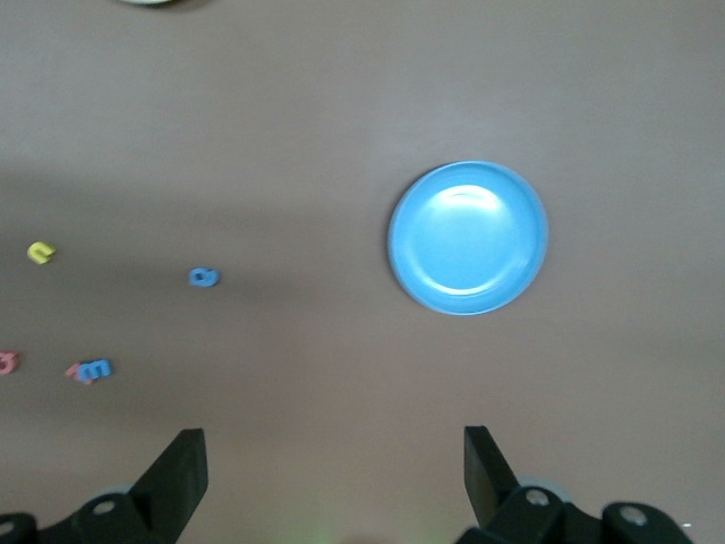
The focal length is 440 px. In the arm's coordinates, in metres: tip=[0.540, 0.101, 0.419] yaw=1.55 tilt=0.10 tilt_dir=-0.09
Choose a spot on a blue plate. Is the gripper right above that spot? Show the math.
Blue plate: at (469, 231)
Where the gripper would land: (355, 249)
Error right in the picture ≈ 0.148 m
Error up in the picture ≈ 0.022 m
Picture right, in the arm's axes = (cos(yaw), sin(yaw)) = (cos(1.55), sin(1.55)) = (0.021, 1.000)
Picture up, in the arm's axes = (-sin(yaw), cos(yaw)) = (-1.000, 0.021)
Move = error right * picture right + error up * picture up = 0.148 * (0.021, 1.000) + 0.022 * (-1.000, 0.021) = (-0.019, 0.148) m
Goal = tip + move = (0.540, 0.101) + (-0.019, 0.148) = (0.521, 0.249) m
Length of the move = sqrt((-0.019)^2 + 0.148^2) = 0.149 m
Lined up (within 0.02 m)? 0.149 >= 0.02, so no
